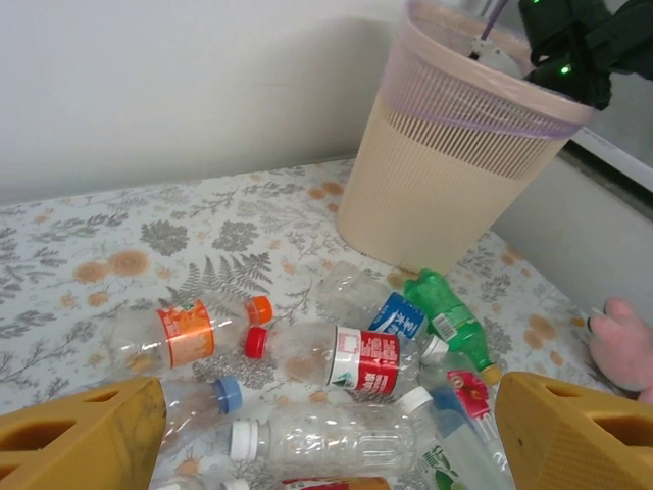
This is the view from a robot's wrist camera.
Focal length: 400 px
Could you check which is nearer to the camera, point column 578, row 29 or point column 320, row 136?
point column 578, row 29
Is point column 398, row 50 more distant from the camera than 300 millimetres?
yes
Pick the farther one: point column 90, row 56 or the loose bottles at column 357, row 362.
point column 90, row 56
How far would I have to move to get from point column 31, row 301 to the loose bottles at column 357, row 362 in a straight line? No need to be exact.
330 millimetres
